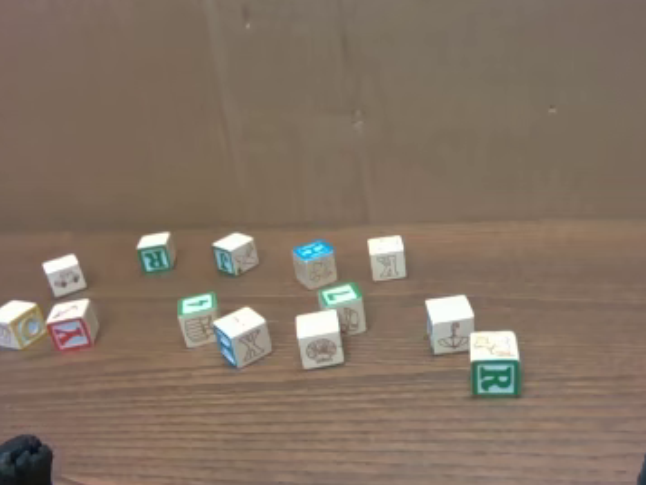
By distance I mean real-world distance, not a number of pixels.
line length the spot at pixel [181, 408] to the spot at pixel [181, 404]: 4 mm
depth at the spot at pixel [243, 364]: 438 mm
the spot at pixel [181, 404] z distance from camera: 410 mm
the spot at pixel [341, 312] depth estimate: 440 mm
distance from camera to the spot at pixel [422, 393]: 378 mm
